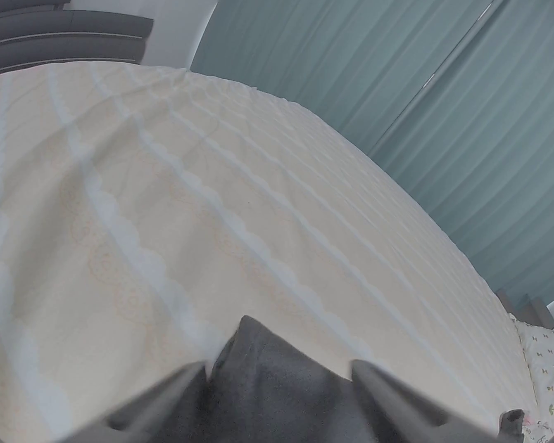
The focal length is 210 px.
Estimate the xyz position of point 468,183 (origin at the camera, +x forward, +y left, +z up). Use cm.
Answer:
(98.2, -108.0, 25.9)

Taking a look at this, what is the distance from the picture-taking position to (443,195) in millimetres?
1078

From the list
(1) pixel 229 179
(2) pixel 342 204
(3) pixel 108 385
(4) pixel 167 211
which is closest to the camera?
(3) pixel 108 385

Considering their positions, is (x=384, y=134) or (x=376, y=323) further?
(x=384, y=134)

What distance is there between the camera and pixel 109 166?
0.482 ft

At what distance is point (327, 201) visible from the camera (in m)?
0.303

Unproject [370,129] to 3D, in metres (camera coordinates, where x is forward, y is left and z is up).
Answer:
(1.195, -0.549, 0.563)

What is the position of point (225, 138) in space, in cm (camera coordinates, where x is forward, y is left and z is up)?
(28.9, 7.0, 11.5)

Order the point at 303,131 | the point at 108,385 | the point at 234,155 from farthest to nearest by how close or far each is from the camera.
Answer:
the point at 303,131
the point at 234,155
the point at 108,385

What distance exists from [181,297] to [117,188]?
99 mm

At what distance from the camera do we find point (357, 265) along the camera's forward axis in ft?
0.732

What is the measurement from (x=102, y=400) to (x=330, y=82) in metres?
1.566

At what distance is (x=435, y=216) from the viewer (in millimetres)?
1134

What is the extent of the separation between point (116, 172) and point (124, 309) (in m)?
0.115

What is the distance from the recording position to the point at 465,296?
40.4 centimetres

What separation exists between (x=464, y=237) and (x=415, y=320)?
4.277 feet

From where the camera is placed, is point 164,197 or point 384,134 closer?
point 164,197

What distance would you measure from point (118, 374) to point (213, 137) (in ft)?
0.896

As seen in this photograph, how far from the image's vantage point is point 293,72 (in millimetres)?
1333

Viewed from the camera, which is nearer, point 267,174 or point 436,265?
point 267,174

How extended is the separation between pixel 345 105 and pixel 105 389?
4.900ft

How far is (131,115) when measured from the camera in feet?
0.711

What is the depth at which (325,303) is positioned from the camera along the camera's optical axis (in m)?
0.158
